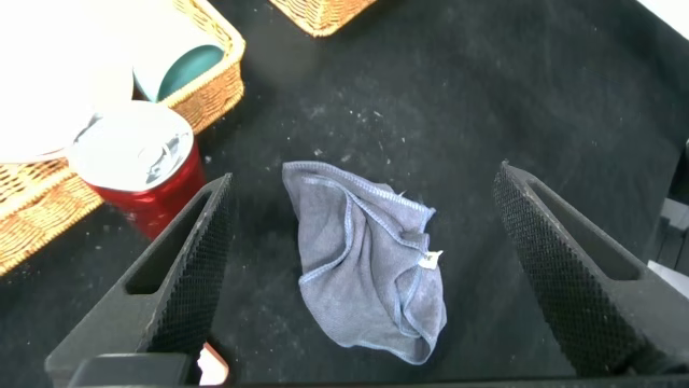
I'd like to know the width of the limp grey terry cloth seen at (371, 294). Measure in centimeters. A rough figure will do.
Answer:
Approximately 11 cm
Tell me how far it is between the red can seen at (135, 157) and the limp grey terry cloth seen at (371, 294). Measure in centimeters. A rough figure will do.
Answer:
Approximately 20 cm
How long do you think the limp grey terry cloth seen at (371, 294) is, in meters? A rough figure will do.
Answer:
Approximately 0.15 m
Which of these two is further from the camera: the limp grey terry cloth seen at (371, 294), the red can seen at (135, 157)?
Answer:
The limp grey terry cloth
